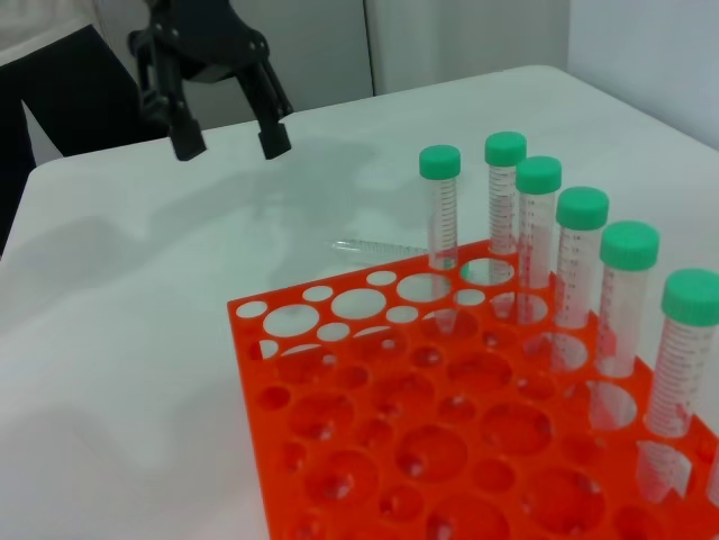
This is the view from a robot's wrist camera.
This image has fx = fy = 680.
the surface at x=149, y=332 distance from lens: 464 mm
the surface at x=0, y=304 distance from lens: 508 mm
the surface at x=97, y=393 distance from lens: 418 mm
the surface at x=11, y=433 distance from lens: 395 mm
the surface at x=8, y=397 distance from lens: 421 mm
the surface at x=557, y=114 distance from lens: 725 mm
